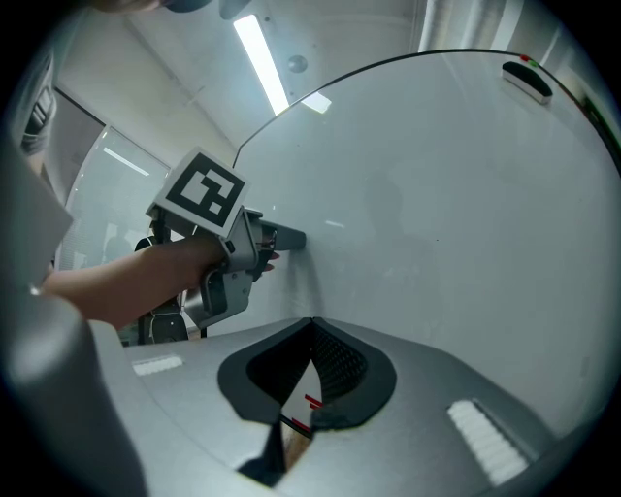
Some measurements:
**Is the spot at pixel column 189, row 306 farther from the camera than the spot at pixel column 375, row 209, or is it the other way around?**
spot at pixel column 375, row 209

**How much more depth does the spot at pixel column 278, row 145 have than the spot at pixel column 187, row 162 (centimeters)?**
29.0

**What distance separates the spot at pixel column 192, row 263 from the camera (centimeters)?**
11.7

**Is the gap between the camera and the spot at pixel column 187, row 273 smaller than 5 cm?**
no

